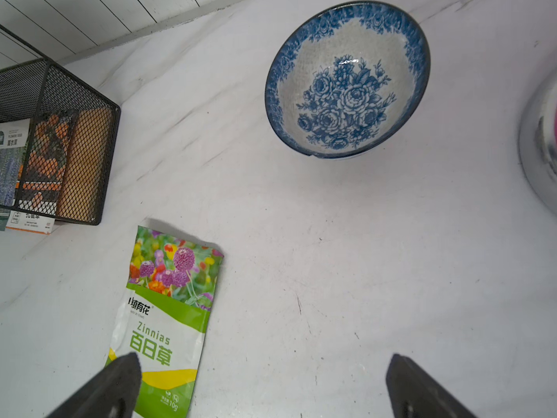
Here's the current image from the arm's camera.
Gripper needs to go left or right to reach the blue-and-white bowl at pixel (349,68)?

right

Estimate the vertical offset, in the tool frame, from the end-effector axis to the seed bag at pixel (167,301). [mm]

down: 114 millimeters

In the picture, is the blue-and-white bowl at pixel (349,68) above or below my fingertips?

above

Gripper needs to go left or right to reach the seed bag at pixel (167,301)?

left

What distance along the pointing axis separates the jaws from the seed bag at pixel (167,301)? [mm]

157 millimeters

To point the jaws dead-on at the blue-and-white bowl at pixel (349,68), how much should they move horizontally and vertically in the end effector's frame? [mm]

right: 74 millimeters and up: 97 millimeters

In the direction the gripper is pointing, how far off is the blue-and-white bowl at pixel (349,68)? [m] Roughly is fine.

0.21 meters

